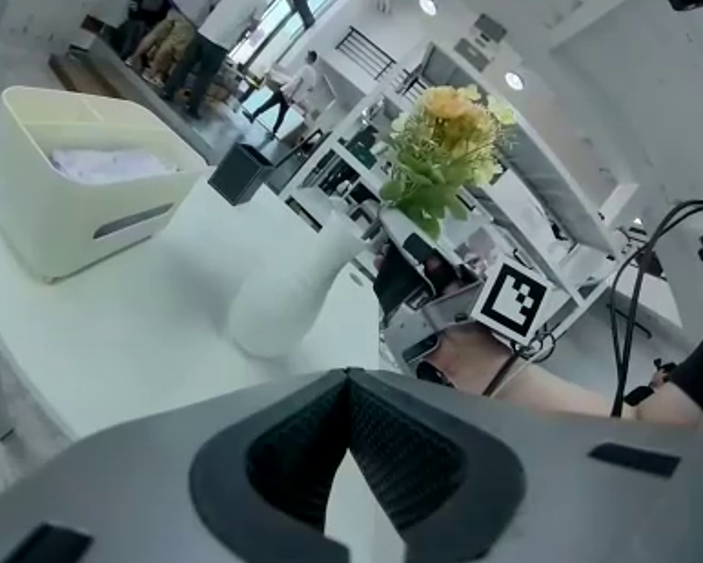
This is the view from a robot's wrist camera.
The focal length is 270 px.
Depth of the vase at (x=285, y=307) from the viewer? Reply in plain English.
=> Somewhere near 1.0 ft.
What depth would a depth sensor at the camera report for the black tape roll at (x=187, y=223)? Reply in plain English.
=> I can't spot any black tape roll.
